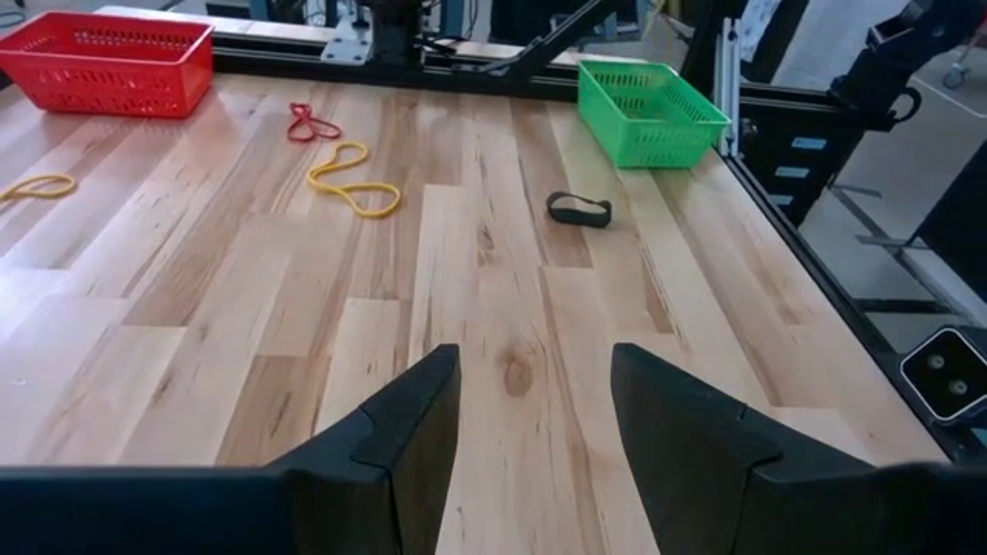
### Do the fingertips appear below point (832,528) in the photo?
No.

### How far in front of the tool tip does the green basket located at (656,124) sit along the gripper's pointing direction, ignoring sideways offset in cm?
Approx. 38.5 centimeters.

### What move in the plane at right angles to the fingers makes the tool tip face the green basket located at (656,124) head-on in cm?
Right 13.5 centimeters, up 3.5 centimeters.

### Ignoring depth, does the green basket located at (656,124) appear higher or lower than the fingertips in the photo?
Higher.

